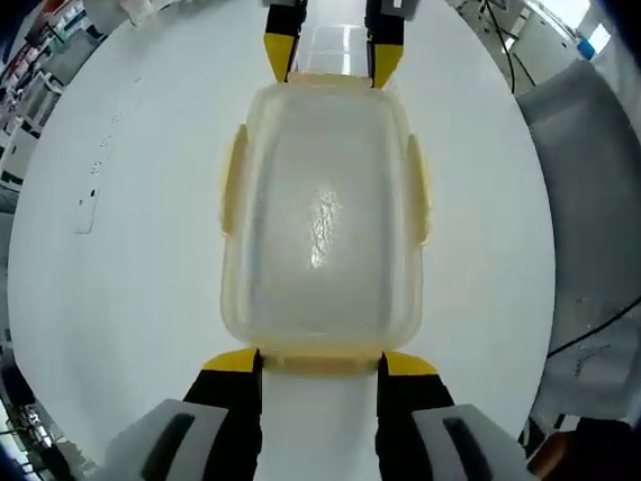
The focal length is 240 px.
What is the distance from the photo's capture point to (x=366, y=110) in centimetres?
18.2

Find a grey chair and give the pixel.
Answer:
(595, 188)

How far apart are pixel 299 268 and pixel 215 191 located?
0.344 feet

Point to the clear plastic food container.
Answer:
[323,215]

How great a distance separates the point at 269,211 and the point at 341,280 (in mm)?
73

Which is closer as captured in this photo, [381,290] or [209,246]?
[381,290]

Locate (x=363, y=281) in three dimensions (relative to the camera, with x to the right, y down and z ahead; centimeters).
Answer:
(3.1, 2.9, 16.6)

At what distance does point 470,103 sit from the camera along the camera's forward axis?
0.212 meters

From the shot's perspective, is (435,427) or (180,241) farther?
(180,241)

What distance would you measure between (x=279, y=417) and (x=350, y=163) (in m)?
0.221

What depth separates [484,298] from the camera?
17.3 centimetres

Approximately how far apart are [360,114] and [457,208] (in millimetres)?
119

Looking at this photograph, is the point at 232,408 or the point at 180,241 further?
the point at 180,241

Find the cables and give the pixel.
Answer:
[503,37]

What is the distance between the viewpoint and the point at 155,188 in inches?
7.81

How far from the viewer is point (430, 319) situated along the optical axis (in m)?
0.172

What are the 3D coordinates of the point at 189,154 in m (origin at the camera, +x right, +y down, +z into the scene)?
(-0.133, -0.087, 0.204)

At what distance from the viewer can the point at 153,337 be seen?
6.77 inches

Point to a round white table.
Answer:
[113, 244]

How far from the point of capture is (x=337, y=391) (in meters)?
0.163

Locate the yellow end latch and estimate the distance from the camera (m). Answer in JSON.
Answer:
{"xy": [319, 359], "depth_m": 0.103}

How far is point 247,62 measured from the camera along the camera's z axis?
8.99 inches
